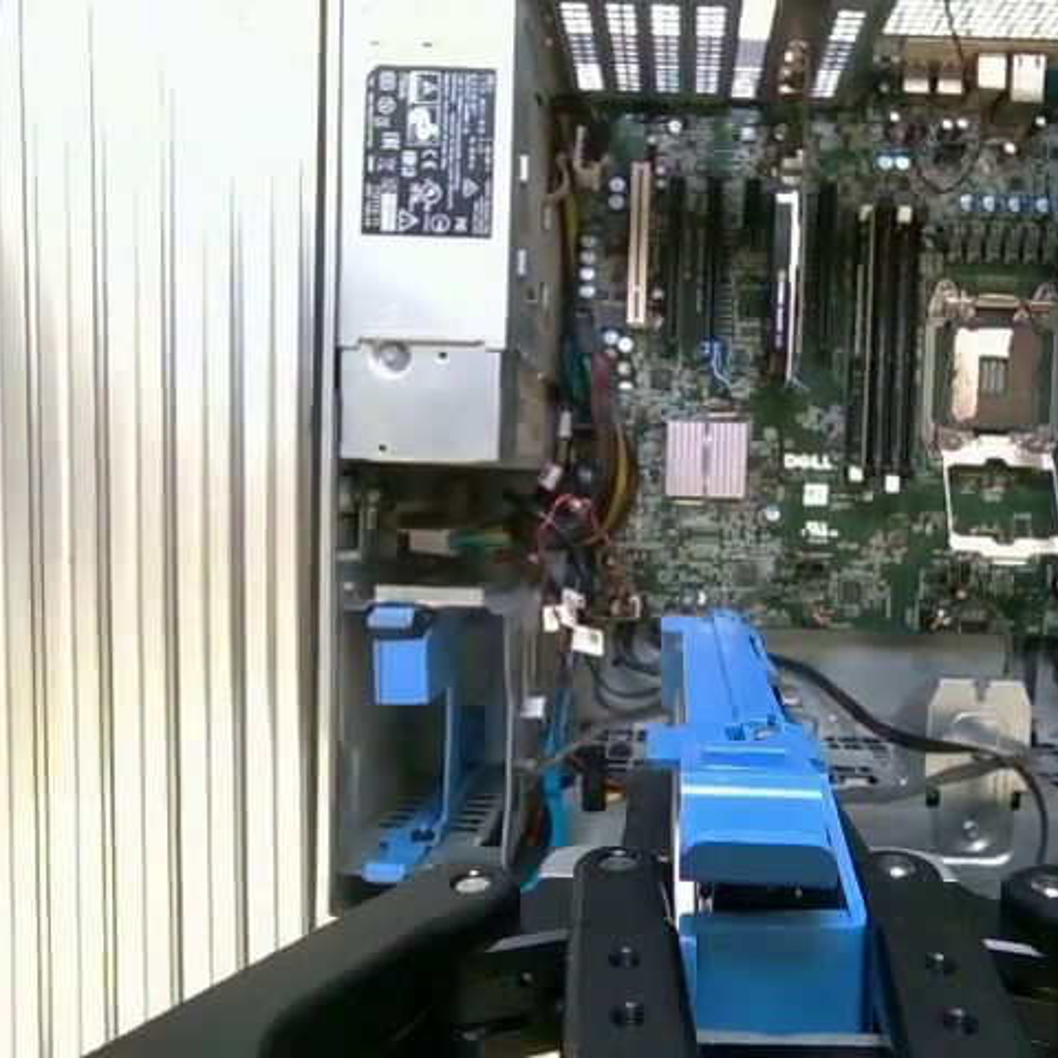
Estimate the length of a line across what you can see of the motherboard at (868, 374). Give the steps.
Physical size ≈ 29.1 cm
Edge pixels: (867, 627), (871, 101)
Size in the image = √((871 - 867)² + (627 - 101)²) = 526 px
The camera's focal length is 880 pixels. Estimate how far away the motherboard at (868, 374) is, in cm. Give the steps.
Depth = focal length · physical size / size in the image = 880 · 29.1 / 526 = 48.7 cm
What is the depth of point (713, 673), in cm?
17.8
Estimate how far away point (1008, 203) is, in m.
0.473
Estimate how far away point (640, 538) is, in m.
0.493
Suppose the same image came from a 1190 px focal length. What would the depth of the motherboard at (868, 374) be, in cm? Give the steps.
Depth = focal length · physical size / size in the image = 1190 · 29.1 / 526 = 65.8 cm
